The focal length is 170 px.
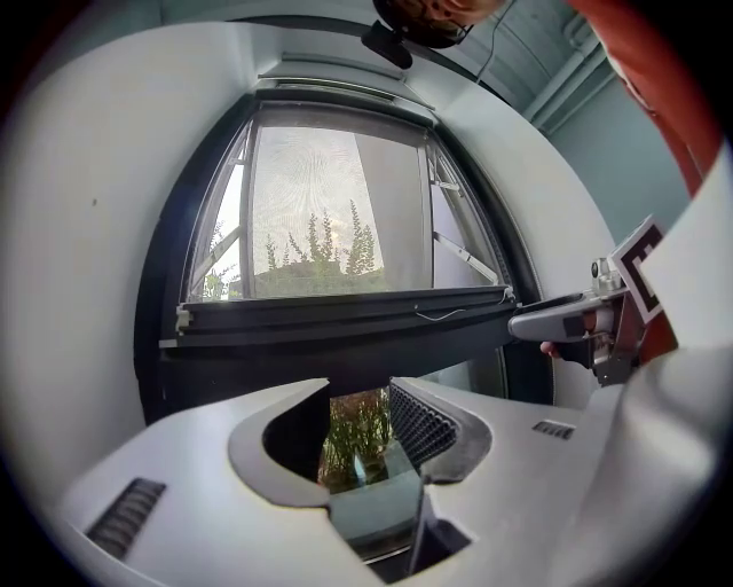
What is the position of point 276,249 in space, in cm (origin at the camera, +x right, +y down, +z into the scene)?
(-28.6, -14.1, 51.9)

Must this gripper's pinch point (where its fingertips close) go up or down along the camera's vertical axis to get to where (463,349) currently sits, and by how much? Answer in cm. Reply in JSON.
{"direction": "down", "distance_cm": 4.8}

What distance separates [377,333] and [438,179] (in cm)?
68.7

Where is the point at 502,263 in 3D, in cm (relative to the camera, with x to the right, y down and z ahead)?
(35.7, -7.8, 38.2)

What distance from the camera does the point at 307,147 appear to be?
19.71 inches

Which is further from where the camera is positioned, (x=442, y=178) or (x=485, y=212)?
(x=442, y=178)

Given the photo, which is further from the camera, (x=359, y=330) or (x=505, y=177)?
(x=505, y=177)

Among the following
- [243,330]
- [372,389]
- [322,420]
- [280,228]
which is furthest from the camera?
[280,228]

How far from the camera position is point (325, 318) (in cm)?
22.0

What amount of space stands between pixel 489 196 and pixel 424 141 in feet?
1.36

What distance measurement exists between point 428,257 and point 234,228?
2.225 feet

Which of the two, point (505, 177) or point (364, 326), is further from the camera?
point (505, 177)

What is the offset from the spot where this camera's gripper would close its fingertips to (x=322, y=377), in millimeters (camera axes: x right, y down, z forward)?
(-62, 55, 95)

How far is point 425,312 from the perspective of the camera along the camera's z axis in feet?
0.86

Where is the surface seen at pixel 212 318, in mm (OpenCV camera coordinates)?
(-193, 32, 178)

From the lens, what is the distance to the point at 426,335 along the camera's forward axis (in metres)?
0.26

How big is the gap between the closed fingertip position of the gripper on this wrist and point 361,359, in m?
0.12

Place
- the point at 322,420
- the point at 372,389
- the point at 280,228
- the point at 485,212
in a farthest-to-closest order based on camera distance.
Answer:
the point at 280,228
the point at 485,212
the point at 372,389
the point at 322,420

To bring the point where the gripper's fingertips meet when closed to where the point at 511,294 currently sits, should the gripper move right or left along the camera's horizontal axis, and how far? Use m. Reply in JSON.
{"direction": "right", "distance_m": 0.348}

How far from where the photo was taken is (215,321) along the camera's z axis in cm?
17.8

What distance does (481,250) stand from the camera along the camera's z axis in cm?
46.7

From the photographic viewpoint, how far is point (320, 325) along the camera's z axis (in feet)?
0.71

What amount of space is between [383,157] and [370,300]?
26.11 inches

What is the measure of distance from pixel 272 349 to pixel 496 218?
2.010 ft

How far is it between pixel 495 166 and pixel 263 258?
0.80 m

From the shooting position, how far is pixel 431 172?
0.61 metres

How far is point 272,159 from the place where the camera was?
46.9cm
